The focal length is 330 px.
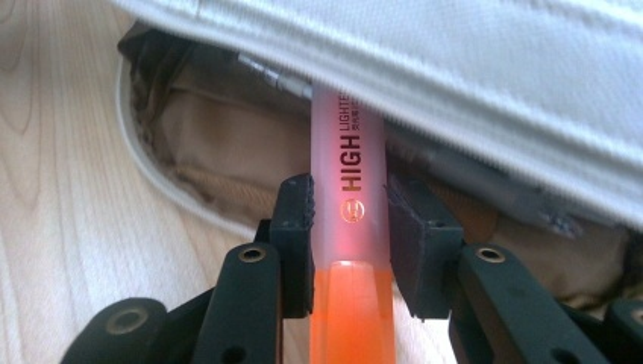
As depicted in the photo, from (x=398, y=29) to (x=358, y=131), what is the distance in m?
0.03

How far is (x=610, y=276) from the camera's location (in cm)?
12.4

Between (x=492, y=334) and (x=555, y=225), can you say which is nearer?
(x=492, y=334)

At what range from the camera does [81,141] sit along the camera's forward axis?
5.88 inches

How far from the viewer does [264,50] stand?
8.0cm

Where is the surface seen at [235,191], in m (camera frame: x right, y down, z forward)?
(-0.036, 0.004, 0.139)

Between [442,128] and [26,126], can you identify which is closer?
[442,128]

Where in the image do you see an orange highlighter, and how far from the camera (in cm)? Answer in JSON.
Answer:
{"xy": [349, 251], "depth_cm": 8.2}

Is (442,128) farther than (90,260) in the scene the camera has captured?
No

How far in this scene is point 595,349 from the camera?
0.150ft

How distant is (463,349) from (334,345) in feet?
0.09

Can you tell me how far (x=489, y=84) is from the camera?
2.50 inches

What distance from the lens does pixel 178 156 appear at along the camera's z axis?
0.478ft

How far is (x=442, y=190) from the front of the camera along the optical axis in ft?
0.39

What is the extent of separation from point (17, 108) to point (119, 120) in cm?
5.1

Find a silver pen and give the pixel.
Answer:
(275, 72)

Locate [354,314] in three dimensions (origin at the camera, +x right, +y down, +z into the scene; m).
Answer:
(0.008, 0.031, 0.077)

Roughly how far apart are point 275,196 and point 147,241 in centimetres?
5.4

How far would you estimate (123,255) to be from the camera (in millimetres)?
130
